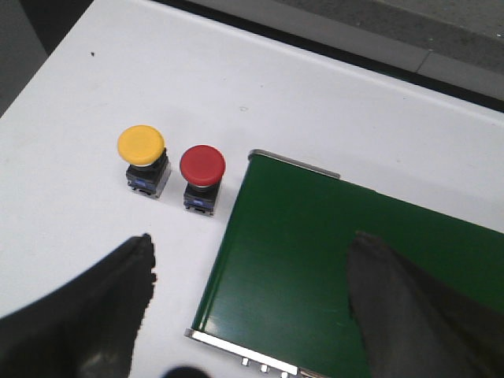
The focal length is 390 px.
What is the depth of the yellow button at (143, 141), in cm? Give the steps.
True size: about 3.7 cm
Edge pixels: (125, 160), (156, 129)
Size in pixels = sqrt((156 - 125)^2 + (160 - 129)^2) = 44 px
Distance from the camera = focal length * true size / size in pixels = 390 * 3.7 / 44 = 32.8 cm
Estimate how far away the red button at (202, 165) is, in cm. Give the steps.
True size: about 3.7 cm
Edge pixels: (179, 165), (224, 165)
Size in pixels = 224 - 179 = 45 px
Distance from the camera = focal length * true size / size in pixels = 390 * 3.7 / 45 = 32.1 cm
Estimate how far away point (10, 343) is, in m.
0.061
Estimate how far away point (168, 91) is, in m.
0.445
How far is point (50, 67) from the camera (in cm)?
44.6
